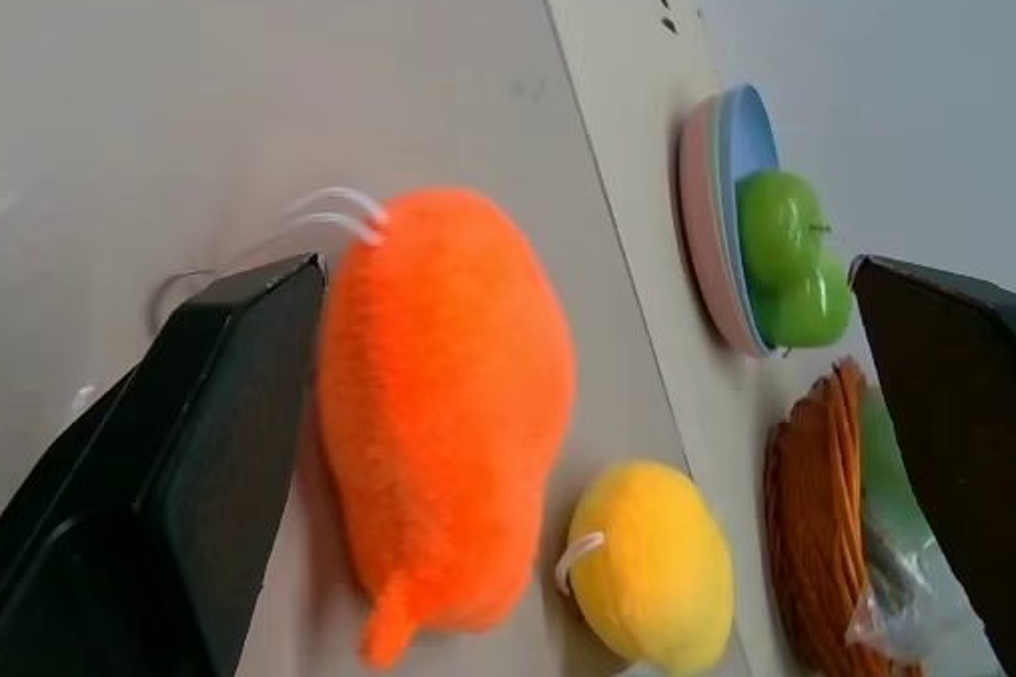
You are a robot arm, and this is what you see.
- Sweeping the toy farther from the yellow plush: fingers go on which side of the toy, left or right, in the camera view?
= right
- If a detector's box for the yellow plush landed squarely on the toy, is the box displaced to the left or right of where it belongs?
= left
